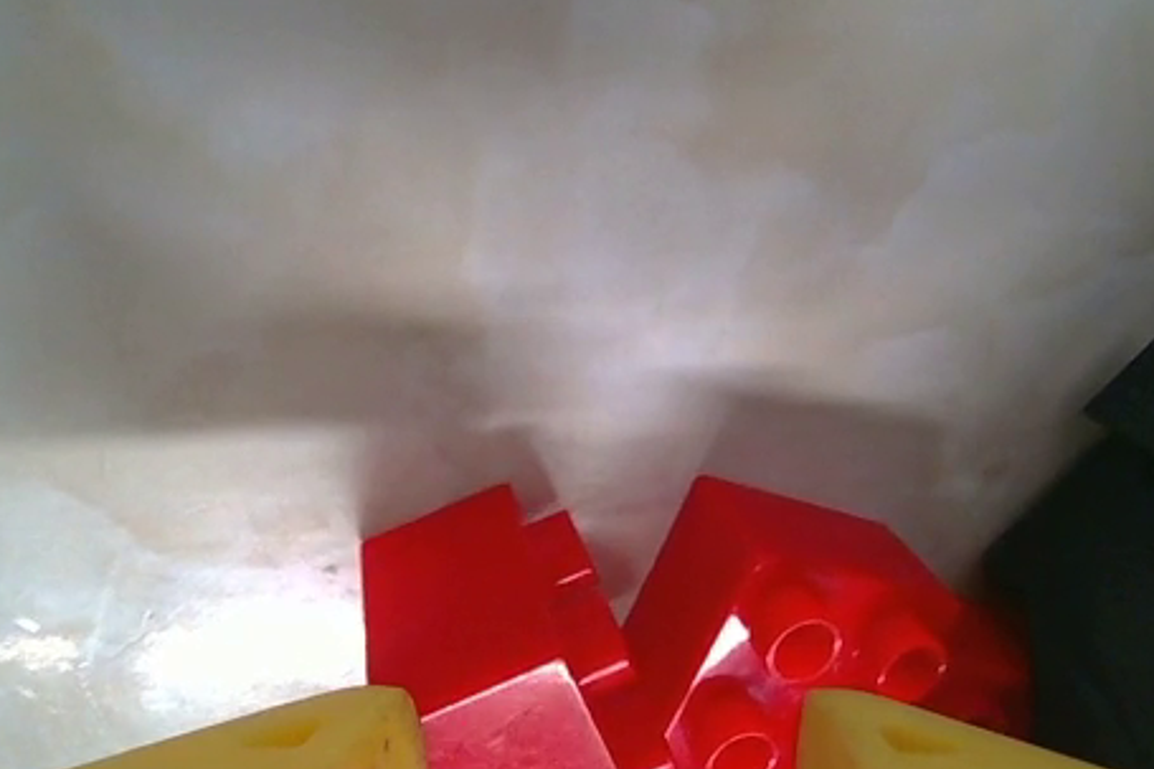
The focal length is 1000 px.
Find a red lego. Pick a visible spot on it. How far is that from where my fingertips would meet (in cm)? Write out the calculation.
Where the fingertips would meet: at (600, 733), depth ≈ 9.4 cm
Red lego: at (498, 645), depth ≈ 9.5 cm
Forward = object depth - fingertip depth = 9.5 - 9.4 = 0.1 cm
Right of the fingertips ≈ -1.0 cm
Down from the fingertips ≈ -0.8 cm
Distance = sqrt(forward^2 + right^2 + down^2) = sqrt(0.1^2 + (-1.0)^2 + (-0.8)^2) = 1.3 cm
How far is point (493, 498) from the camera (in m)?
0.12
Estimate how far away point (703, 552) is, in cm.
12.0
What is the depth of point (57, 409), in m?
0.10
